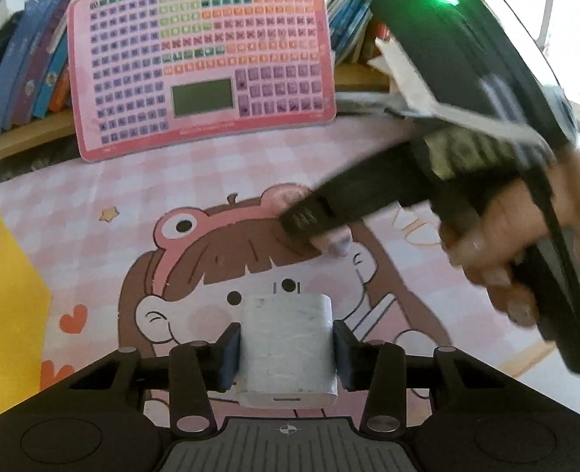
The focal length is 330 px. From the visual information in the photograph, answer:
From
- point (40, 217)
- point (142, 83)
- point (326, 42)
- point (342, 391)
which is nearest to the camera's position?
point (342, 391)

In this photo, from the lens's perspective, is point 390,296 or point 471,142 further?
point 390,296

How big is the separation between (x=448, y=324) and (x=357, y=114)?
31.2cm

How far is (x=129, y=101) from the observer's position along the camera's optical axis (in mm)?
314

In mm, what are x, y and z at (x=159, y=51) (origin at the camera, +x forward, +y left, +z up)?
(304, 147, 210)

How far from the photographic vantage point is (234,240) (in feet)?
0.794

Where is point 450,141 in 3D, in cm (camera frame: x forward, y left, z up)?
(8.9, -4.9, 3.0)

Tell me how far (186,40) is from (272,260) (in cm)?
27.3

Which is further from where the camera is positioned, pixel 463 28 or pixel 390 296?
pixel 390 296

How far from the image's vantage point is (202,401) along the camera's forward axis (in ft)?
0.216

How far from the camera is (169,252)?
0.233 m

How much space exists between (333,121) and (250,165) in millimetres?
142

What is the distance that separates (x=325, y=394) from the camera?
0.111 meters

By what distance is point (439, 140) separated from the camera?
0.092m

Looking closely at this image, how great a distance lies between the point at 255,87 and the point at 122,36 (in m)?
0.174

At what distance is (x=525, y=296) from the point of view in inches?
3.79

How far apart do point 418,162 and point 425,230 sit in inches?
6.65

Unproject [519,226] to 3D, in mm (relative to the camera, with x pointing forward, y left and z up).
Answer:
(88, -76, 4)

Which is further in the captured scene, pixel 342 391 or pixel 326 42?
pixel 326 42

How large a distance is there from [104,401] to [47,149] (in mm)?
458

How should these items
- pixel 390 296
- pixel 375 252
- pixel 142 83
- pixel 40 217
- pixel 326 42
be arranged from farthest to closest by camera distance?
1. pixel 326 42
2. pixel 142 83
3. pixel 40 217
4. pixel 375 252
5. pixel 390 296

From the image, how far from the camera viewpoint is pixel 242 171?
0.308 meters

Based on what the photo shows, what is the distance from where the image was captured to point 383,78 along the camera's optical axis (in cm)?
41.3
